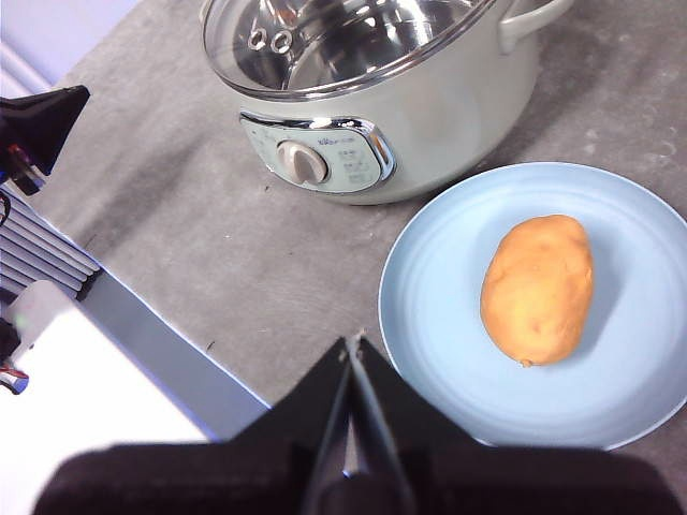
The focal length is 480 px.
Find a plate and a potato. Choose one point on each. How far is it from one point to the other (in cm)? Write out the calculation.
Plate: at (440, 311), depth ~ 34.2 cm
Potato: at (537, 288), depth ~ 26.9 cm
Difference across the image ~ 4.6 cm
Depth difference = 34.2 - 26.9 = 7.3 cm
Total distance = sqrt(difference across the image**2 + depth difference**2) = sqrt(4.6**2 + 7.3**2) = 8.6 cm
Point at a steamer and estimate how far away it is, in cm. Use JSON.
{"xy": [429, 119], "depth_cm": 31.7}
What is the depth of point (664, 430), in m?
0.27
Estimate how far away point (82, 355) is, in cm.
44.3
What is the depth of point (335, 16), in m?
0.45
